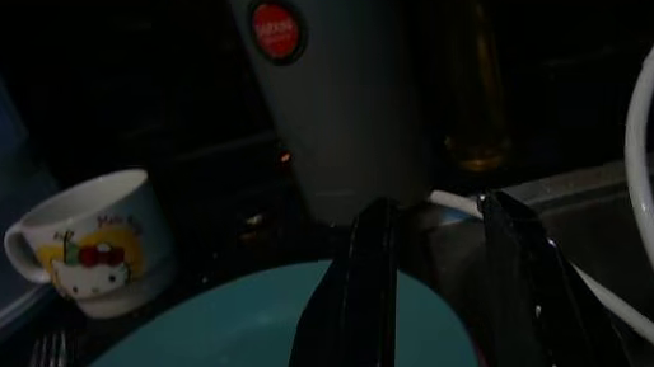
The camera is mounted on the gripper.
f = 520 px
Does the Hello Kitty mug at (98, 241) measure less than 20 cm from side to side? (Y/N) Y
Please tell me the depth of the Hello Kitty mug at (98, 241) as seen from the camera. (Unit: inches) Approximately 13.6 in.
